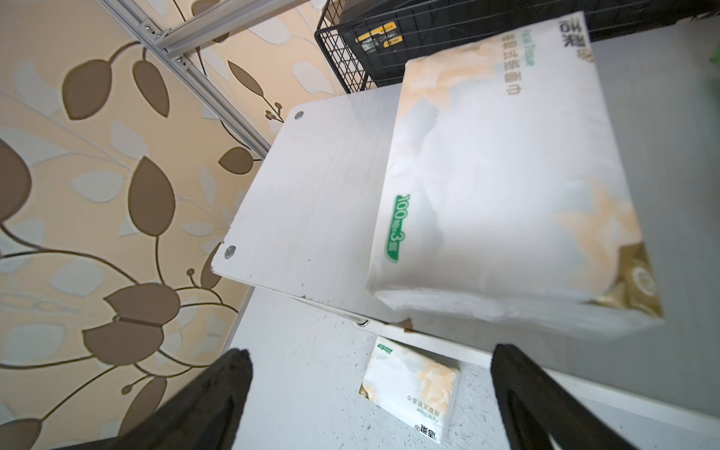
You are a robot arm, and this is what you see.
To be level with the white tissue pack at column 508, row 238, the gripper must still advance 0.6 inches.
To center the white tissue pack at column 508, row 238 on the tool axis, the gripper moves 2.0 inches right and 1.7 inches up.
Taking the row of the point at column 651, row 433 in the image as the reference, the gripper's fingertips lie above it.
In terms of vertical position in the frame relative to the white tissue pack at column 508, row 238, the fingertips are further down.
